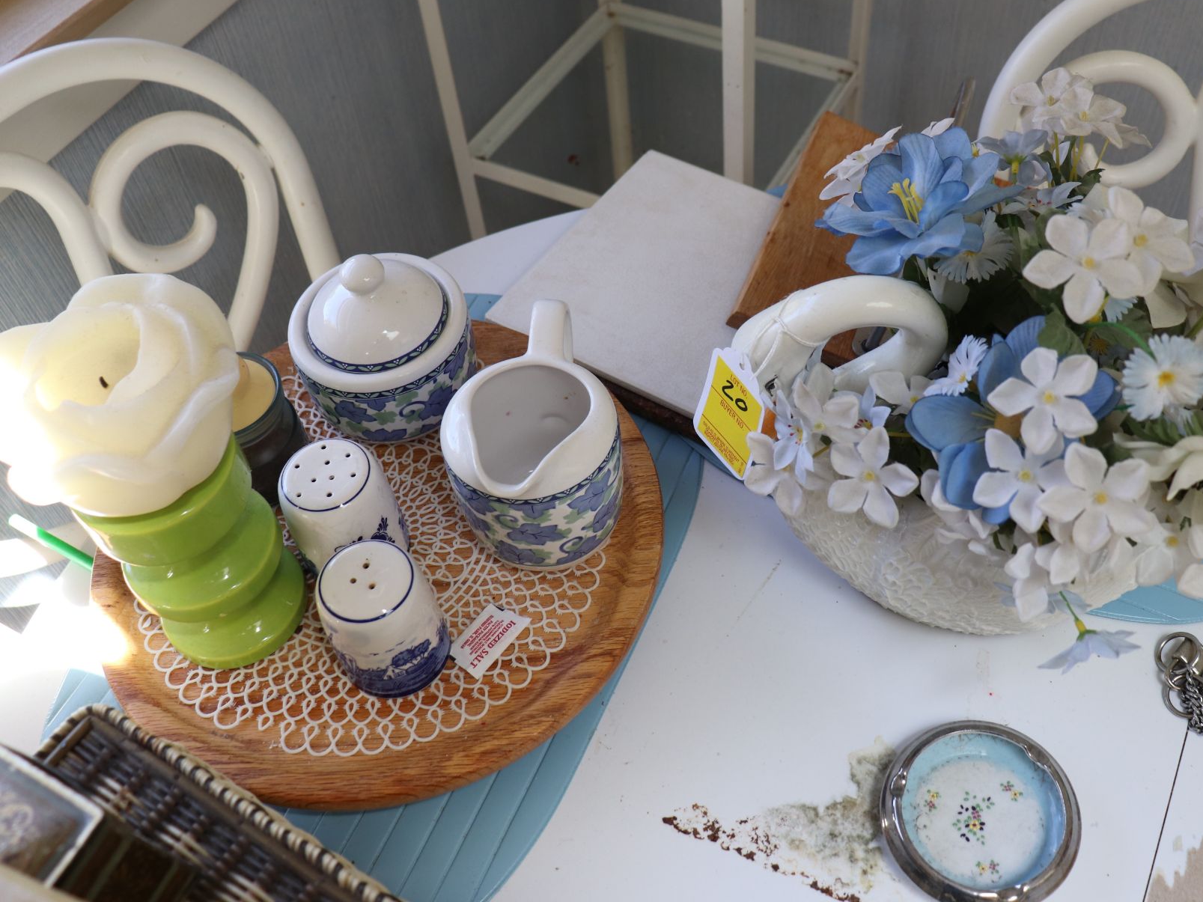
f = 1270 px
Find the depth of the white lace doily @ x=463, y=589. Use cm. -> It's 65.8cm away.
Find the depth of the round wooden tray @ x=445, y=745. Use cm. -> It's 60.3cm away.
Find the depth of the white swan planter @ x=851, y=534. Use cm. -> It's 61.1cm away.
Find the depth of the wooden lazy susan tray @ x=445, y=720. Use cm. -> It's 61.2cm away.
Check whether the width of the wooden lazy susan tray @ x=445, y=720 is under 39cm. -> Yes
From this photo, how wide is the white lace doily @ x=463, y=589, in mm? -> About 216mm across.
